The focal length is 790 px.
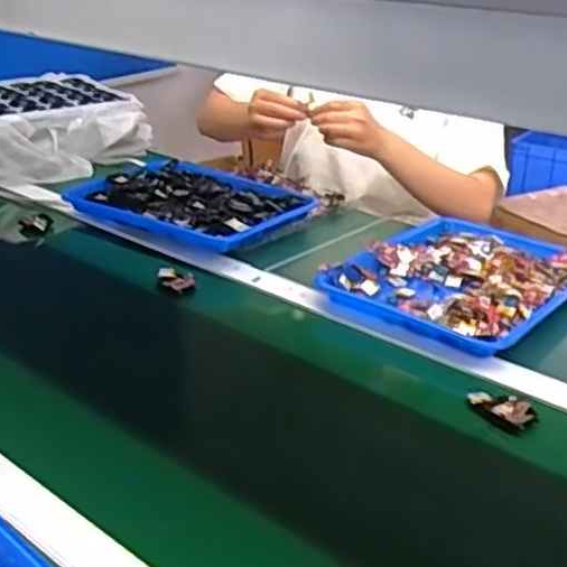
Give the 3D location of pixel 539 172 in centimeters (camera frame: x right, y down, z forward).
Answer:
(88.3, -38.8, 274.5)

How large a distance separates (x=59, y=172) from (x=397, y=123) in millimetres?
551

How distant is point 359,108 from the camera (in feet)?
3.585

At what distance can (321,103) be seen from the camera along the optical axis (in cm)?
111.2

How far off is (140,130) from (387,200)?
453 mm

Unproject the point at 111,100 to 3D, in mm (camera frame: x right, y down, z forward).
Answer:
(-303, -323, 1371)

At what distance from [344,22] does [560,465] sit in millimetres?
526

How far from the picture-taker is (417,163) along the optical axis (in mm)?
1159

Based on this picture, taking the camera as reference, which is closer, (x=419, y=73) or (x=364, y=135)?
(x=419, y=73)

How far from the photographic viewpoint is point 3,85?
1409mm

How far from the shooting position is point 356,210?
1239mm

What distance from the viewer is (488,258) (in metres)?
0.999

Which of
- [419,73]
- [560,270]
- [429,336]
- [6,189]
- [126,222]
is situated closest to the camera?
[419,73]

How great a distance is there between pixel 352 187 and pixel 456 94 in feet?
3.258

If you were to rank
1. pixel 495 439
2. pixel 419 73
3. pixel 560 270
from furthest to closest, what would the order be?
pixel 560 270 → pixel 495 439 → pixel 419 73

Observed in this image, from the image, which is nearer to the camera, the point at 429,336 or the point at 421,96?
the point at 421,96

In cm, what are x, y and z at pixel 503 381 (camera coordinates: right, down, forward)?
(22.3, 9.9, 81.1)

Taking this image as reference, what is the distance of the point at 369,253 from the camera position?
3.232 ft

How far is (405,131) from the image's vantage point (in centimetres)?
123.3

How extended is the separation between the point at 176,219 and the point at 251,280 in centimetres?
16.1

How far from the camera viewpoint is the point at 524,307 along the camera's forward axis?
877 mm

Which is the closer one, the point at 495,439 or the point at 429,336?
the point at 495,439

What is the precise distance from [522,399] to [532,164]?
2183 mm
